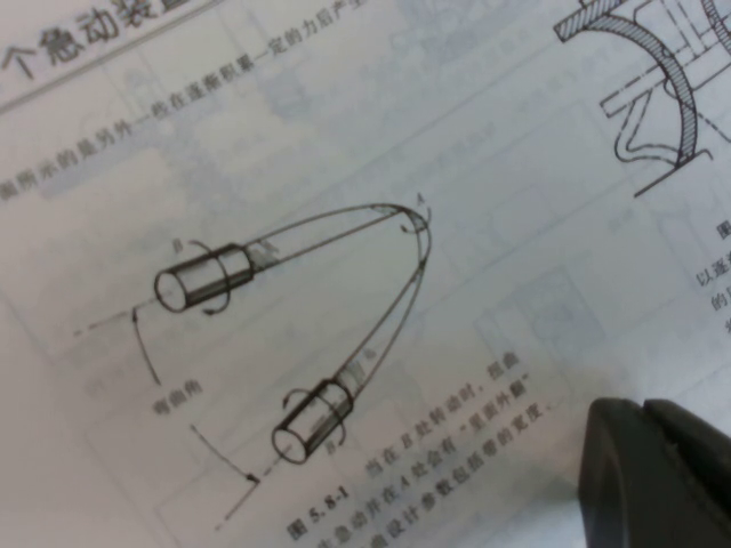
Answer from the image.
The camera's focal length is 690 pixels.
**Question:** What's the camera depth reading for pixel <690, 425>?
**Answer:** 10.1 centimeters

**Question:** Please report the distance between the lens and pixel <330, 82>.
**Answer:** 11.9 centimeters

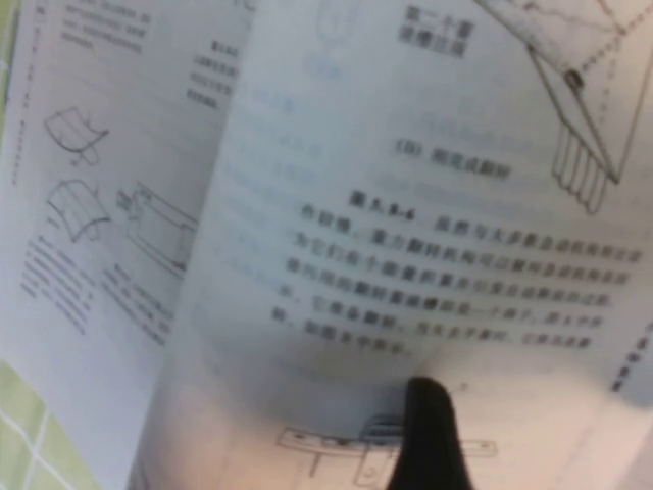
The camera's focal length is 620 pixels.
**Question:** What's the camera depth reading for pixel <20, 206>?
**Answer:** 24.7 centimeters

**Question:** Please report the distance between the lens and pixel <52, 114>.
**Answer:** 22.8 centimeters

